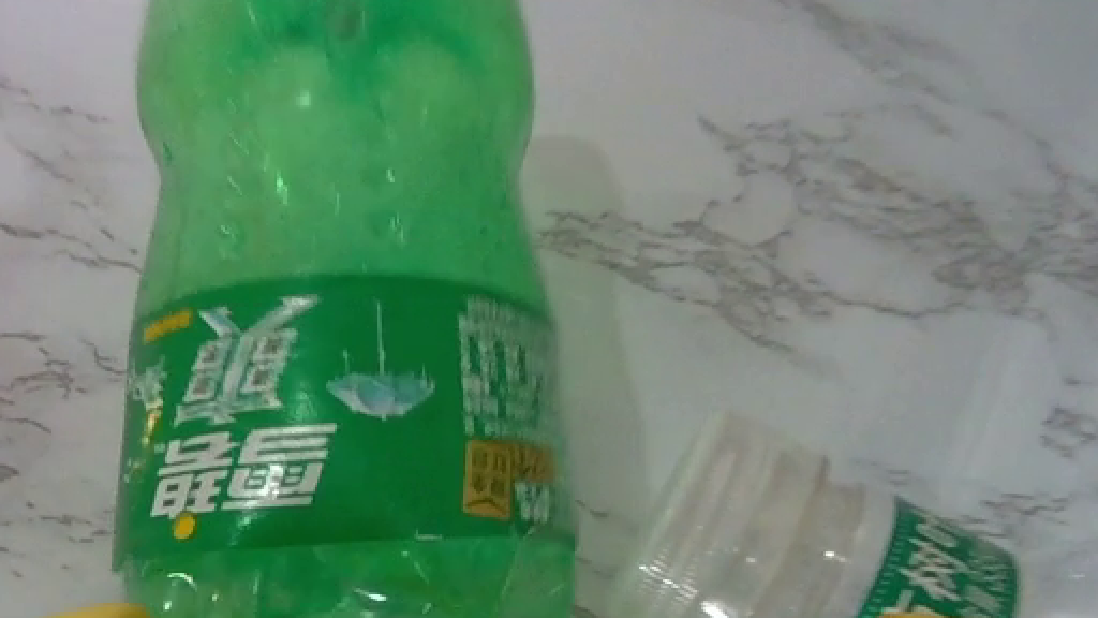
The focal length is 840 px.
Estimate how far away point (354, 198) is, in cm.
10.7
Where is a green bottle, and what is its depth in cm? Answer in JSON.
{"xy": [346, 505], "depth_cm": 9.0}
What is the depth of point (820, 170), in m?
0.198
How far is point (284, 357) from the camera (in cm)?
9.5
